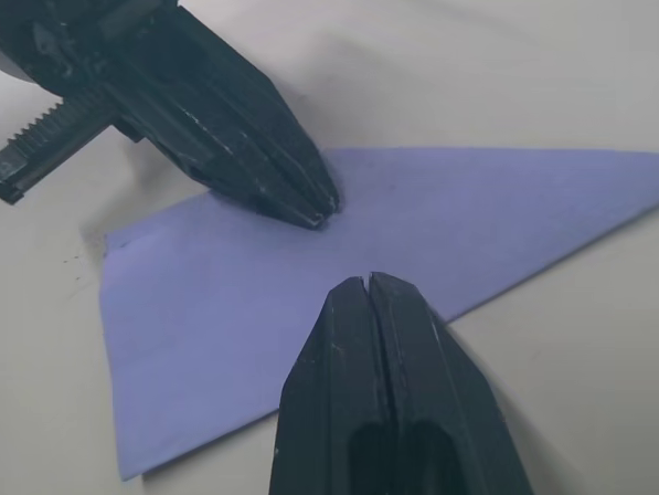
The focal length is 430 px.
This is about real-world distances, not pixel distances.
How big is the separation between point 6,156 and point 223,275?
6.8 cm

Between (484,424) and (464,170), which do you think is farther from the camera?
(464,170)

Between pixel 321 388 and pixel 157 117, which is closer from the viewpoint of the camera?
pixel 321 388

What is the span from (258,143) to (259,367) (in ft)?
0.18

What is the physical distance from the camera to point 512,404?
0.271 ft

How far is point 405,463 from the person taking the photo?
0.06m

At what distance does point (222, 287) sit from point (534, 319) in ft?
0.24

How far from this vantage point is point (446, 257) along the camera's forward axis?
101 millimetres

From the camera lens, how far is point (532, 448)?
78 mm

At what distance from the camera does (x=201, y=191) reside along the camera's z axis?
142 mm

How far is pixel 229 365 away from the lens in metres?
0.10

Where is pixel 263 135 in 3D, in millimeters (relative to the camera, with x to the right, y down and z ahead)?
(-17, -29, 112)

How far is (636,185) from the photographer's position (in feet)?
0.32

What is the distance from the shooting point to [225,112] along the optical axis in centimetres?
11.4

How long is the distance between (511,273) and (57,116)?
126 millimetres

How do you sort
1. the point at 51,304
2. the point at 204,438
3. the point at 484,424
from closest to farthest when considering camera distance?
the point at 484,424, the point at 204,438, the point at 51,304

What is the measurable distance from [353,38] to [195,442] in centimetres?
15.4

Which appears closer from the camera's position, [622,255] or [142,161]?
[622,255]

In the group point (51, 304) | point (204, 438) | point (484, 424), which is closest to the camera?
point (484, 424)

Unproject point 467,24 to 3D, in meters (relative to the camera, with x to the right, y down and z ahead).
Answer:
(0.051, -0.082, 0.156)

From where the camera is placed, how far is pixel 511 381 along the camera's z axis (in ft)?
0.28

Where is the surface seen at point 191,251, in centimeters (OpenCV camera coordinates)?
(-3.9, 0.1, 12.3)

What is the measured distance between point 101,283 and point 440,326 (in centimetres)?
10.6
